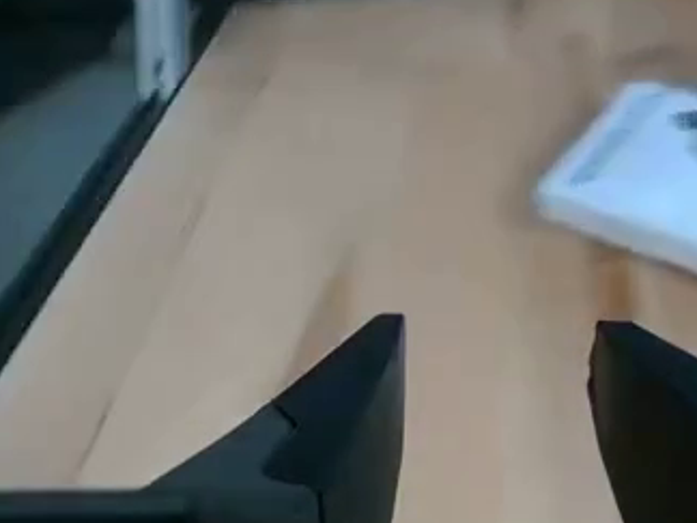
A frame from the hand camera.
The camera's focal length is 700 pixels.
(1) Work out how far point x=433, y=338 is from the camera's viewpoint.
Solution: 24.4 centimeters.
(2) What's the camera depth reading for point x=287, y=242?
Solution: 30.8 centimeters.
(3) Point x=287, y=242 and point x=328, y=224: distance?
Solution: 1.9 centimeters.
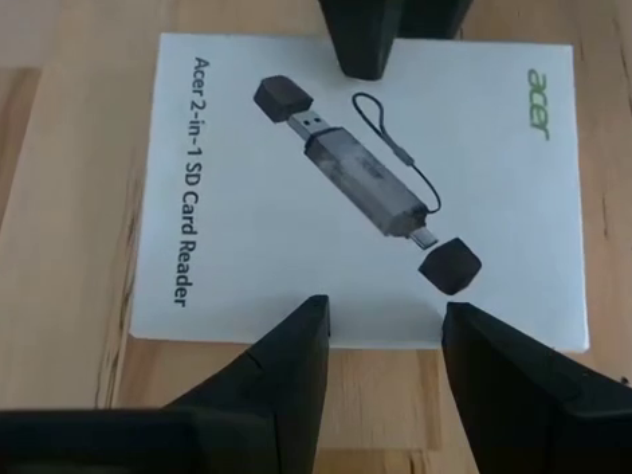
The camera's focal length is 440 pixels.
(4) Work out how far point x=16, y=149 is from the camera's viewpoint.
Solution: 11.9 centimeters.
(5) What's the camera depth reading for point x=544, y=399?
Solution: 5.8 centimeters.
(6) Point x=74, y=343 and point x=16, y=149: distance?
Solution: 5.4 centimeters.
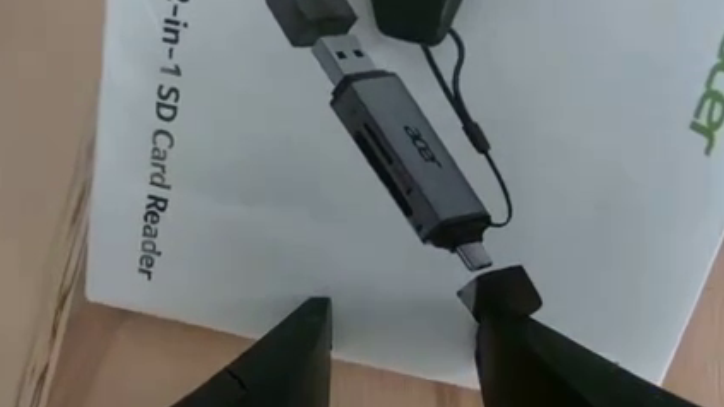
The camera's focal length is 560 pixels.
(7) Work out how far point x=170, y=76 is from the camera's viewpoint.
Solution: 10.1 centimeters.
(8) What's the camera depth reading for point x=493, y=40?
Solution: 9.6 centimeters.
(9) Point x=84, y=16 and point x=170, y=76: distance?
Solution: 5.3 centimeters.
